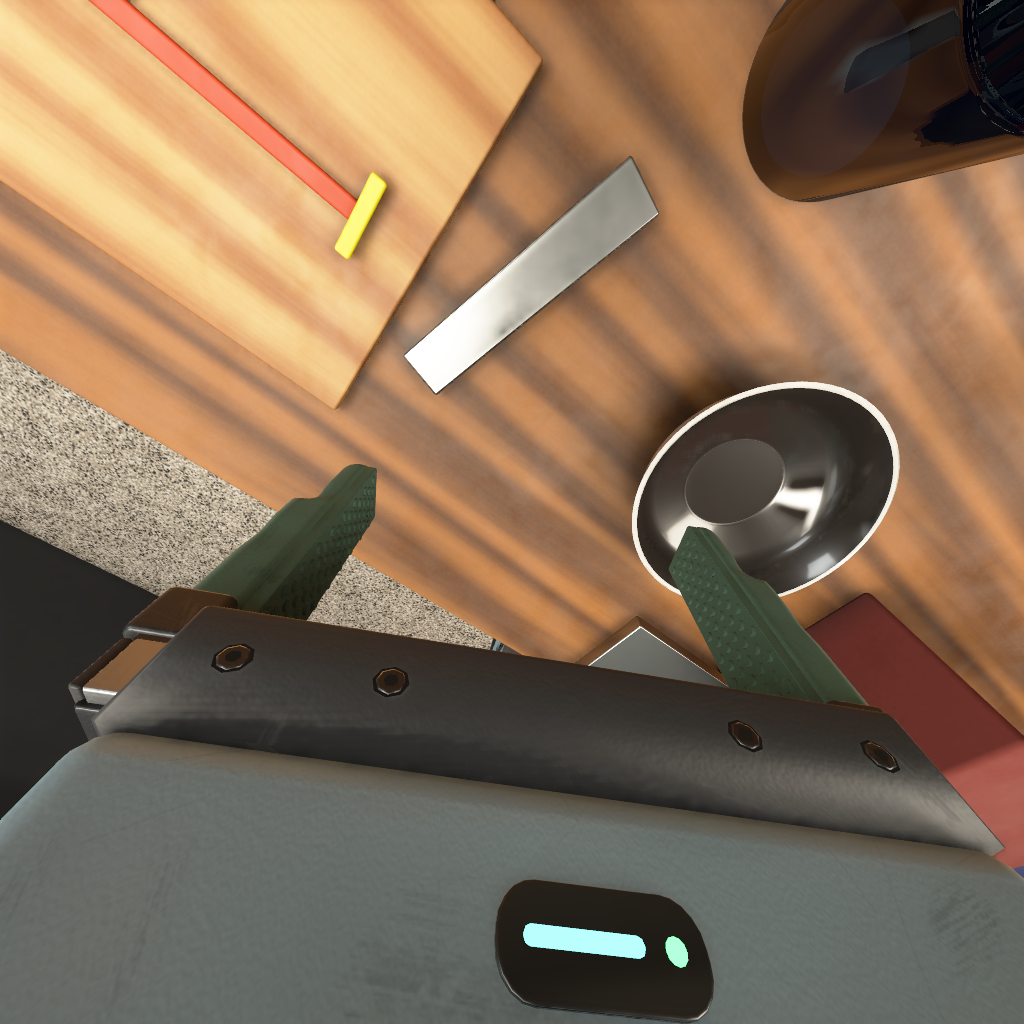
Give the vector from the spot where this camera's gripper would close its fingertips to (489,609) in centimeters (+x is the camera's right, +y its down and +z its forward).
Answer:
(-2.9, 9.5, 27.0)

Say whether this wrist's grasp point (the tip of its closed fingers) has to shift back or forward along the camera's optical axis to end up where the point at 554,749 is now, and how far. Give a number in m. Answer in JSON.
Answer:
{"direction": "back", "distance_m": 0.100}

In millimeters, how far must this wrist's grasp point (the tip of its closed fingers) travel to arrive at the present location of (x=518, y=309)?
183

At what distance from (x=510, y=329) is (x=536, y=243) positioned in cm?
5.1

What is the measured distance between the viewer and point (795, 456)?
0.32m

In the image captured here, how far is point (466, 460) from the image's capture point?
342mm

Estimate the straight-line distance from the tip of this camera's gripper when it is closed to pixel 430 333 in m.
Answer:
0.19

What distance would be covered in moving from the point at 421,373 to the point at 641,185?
6.85 inches

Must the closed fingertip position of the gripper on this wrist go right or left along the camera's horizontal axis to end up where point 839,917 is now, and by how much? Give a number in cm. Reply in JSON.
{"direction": "right", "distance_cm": 2.6}

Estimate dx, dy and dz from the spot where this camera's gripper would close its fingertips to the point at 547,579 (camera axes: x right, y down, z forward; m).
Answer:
(0.027, 0.061, 0.249)

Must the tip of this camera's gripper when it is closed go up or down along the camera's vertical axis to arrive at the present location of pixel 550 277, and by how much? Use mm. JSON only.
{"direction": "up", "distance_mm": 151}

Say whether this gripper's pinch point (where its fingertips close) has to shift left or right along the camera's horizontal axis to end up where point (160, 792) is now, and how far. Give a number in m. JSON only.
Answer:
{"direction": "left", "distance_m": 0.040}

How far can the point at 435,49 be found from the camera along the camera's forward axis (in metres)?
0.22

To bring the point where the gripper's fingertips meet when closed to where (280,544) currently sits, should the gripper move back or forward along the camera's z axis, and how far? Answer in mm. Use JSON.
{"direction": "back", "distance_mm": 56}

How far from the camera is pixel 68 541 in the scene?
1573 millimetres

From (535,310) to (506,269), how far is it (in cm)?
3.0

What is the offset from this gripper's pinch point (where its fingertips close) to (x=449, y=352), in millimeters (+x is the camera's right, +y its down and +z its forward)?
(-50, -113, 137)

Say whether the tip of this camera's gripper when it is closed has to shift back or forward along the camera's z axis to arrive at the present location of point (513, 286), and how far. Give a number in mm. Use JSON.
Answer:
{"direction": "forward", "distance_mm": 116}

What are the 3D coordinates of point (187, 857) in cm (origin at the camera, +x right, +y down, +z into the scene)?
(-2.8, 3.0, 3.7)

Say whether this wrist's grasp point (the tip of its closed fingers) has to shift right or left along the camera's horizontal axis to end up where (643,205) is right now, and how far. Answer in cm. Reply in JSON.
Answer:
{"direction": "right", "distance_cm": 7.0}
